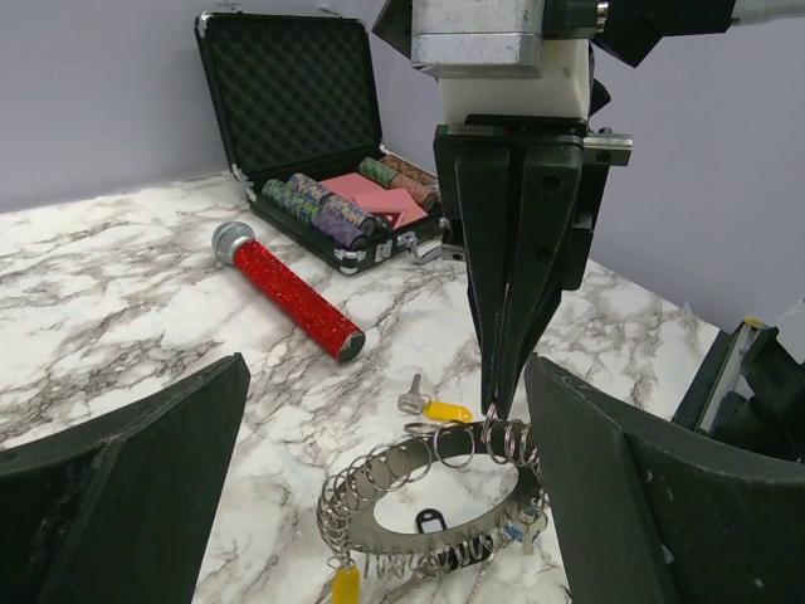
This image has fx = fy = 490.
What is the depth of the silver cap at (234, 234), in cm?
55.8
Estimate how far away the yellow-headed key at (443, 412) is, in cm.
46.1
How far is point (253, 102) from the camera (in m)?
0.676
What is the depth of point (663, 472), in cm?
7.2
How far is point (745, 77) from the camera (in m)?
0.617
